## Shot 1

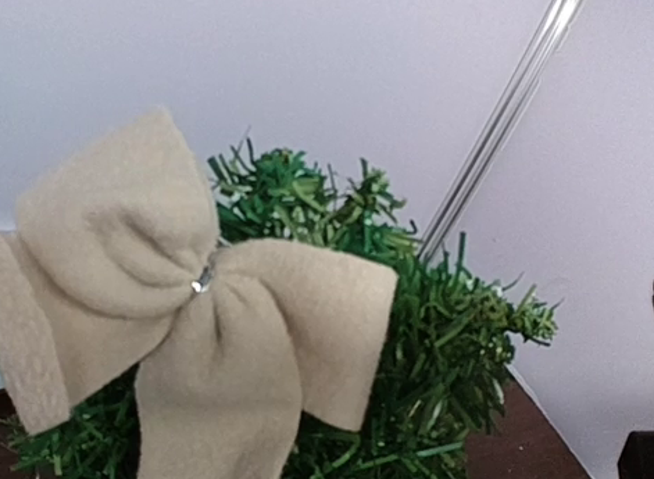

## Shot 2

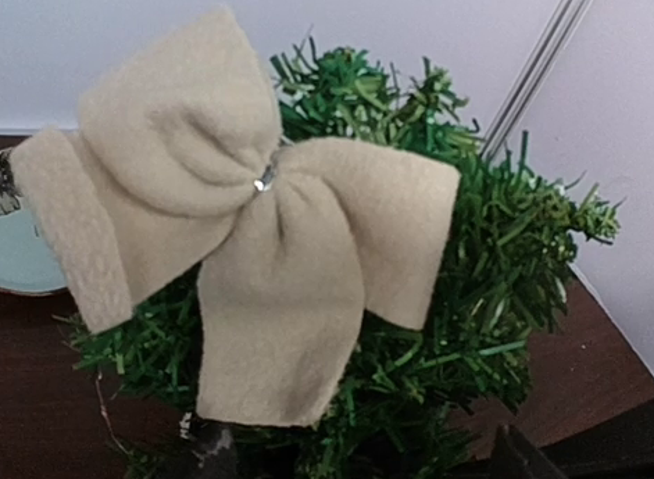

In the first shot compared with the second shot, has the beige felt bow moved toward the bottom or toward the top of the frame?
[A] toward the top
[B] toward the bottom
[B]
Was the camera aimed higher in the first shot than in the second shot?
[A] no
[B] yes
[B]
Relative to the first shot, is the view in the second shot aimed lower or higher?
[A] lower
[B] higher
[A]
